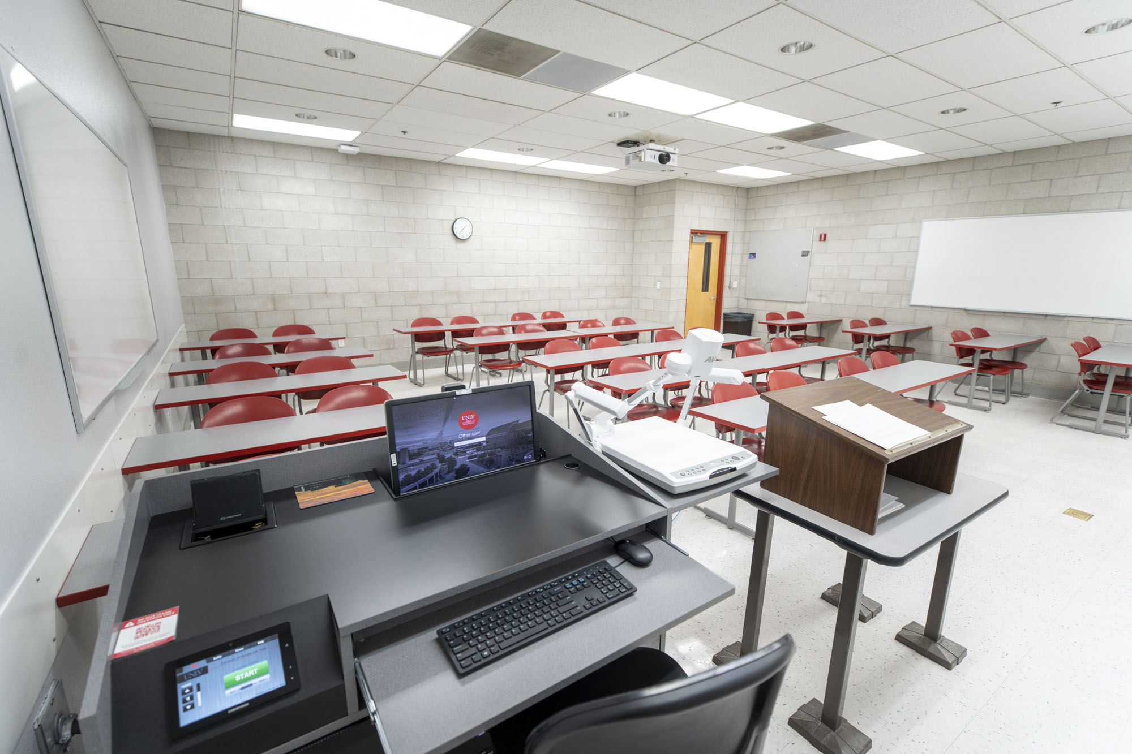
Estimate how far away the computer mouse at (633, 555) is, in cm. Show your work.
Edges: (616, 541), (649, 564)
True size ≈ 11.0 cm
Apparent size = √((649 - 616)² + (564 - 541)²) = 40 px
Focal length ≈ 490 px
Depth = focal length × true size / apparent size = 490 × 11.0 / 40 = 134.8 cm
